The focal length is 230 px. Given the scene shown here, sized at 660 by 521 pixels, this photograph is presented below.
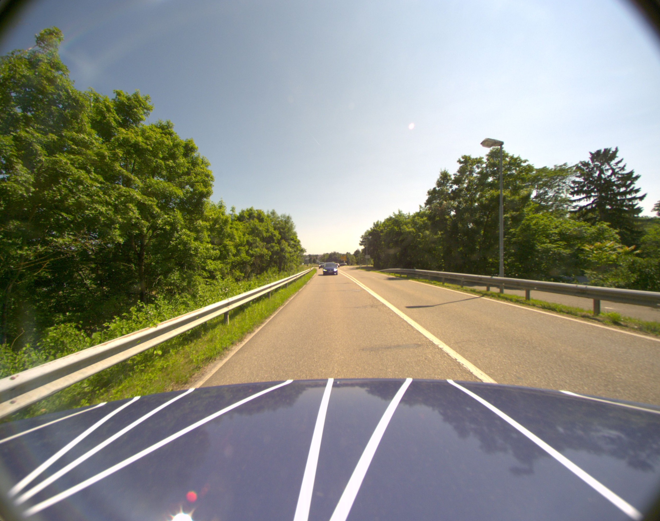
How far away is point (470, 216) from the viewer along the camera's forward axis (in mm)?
17614

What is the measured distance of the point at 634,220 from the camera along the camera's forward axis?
38.6m

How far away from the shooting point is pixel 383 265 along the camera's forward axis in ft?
173

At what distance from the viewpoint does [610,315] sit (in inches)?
285

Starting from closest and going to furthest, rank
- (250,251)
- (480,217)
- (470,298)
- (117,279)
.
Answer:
(470,298), (117,279), (480,217), (250,251)

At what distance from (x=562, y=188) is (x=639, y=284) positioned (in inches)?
1799

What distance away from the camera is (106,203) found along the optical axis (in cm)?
554

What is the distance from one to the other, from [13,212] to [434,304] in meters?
12.2

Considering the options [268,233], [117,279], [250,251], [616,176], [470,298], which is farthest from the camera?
[616,176]

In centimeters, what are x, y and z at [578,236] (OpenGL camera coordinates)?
(1524, 163, -1431)

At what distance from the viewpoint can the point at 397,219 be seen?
122ft

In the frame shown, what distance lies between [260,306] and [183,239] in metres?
3.97

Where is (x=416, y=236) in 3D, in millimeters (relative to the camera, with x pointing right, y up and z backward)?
(11130, 3466, -30373)

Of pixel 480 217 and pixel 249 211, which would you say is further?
pixel 249 211

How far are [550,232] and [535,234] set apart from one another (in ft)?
2.78

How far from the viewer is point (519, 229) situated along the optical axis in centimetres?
1590

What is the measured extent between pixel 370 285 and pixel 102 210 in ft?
43.2

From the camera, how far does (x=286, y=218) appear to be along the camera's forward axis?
111ft

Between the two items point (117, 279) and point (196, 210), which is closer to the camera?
point (196, 210)

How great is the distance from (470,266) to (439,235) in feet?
19.8

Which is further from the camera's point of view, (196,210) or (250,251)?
(250,251)

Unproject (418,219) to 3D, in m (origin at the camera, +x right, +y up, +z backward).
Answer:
(12.18, 6.14, -32.51)

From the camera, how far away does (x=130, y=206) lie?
585 cm
